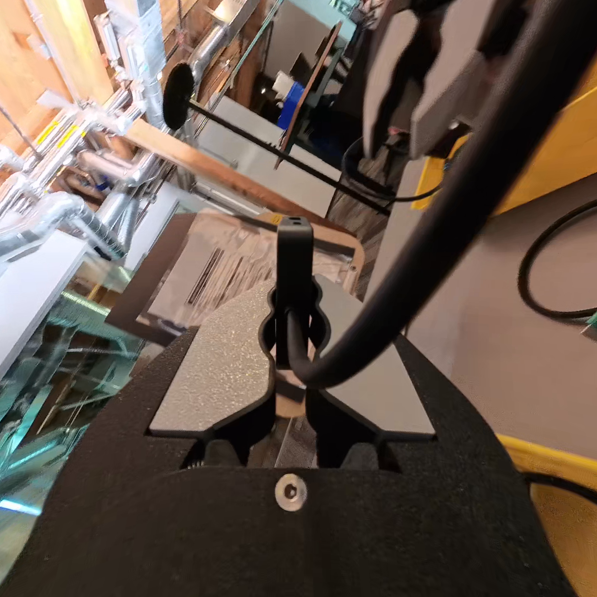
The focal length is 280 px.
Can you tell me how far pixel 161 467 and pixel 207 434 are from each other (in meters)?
0.010

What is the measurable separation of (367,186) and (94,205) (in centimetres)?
357.9

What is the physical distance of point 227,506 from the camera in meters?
0.047

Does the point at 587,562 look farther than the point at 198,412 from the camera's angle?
Yes

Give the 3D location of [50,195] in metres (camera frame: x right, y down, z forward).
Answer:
(-2.088, -0.858, 2.292)

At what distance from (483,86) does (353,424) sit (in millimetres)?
213

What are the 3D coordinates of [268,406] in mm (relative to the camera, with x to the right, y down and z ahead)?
(-8, 29, 72)

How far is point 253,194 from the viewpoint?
10.157ft

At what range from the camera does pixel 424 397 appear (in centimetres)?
7.2

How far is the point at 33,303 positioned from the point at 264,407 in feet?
10.158

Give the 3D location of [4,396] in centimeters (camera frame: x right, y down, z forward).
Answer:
(-295.9, 98.7, 272.8)

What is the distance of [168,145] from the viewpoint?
2910 mm

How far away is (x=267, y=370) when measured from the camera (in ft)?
0.256

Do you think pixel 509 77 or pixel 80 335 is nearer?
pixel 509 77

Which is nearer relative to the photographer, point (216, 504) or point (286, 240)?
point (216, 504)

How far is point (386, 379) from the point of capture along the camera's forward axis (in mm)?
77

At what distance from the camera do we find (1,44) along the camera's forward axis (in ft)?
7.018

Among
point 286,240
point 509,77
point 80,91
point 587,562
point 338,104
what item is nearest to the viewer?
point 509,77

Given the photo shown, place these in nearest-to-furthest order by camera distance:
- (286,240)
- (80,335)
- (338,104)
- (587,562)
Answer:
1. (286,240)
2. (587,562)
3. (338,104)
4. (80,335)

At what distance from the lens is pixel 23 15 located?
2024 mm

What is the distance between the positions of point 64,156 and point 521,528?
3.361 m

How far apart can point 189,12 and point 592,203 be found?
5.555m

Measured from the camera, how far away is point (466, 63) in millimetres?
151
